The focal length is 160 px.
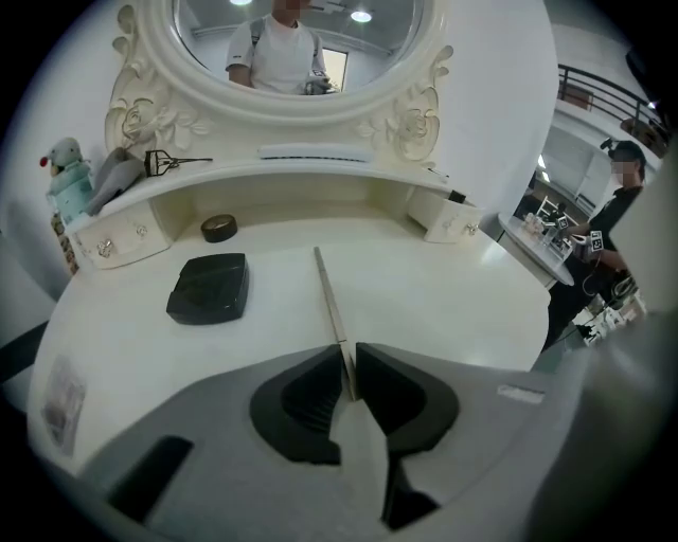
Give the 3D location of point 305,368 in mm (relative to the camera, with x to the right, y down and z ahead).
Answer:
(-19, 50, 71)

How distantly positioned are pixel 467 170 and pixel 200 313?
78.3cm

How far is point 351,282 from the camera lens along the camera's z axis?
0.548 feet

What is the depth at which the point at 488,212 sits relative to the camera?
2.370 ft

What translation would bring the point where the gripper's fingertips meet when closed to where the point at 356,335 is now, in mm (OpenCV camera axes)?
(3, 1, 14)

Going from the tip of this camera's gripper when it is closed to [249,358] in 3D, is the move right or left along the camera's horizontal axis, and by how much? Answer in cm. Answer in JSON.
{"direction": "left", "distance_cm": 7.6}

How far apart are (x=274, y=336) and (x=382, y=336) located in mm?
87

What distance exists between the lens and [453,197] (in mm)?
219

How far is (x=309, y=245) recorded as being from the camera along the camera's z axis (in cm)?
20.3

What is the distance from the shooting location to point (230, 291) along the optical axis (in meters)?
0.113

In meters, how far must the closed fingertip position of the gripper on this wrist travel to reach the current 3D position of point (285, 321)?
0.058

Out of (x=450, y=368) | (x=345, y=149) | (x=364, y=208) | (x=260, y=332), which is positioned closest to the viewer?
(x=450, y=368)

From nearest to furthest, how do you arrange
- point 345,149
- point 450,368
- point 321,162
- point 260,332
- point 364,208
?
1. point 450,368
2. point 260,332
3. point 321,162
4. point 345,149
5. point 364,208

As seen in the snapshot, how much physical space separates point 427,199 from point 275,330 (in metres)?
0.292

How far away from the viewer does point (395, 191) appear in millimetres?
288

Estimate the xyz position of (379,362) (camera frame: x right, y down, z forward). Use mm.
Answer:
(20, 51, 79)

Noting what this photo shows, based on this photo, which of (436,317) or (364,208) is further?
(364,208)

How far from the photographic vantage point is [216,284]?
11.3 cm

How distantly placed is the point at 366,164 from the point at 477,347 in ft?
0.920

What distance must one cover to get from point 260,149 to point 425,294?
0.890ft

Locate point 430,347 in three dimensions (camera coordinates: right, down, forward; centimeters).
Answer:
(7.6, 6.9, 12.1)

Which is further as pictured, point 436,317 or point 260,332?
point 436,317

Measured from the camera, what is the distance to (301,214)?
0.854ft

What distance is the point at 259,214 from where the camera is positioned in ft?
0.797

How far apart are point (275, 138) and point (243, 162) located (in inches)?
3.95

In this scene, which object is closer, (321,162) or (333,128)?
(321,162)

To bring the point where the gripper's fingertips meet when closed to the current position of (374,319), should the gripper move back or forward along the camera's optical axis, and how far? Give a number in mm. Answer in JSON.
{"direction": "forward", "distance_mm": 27}
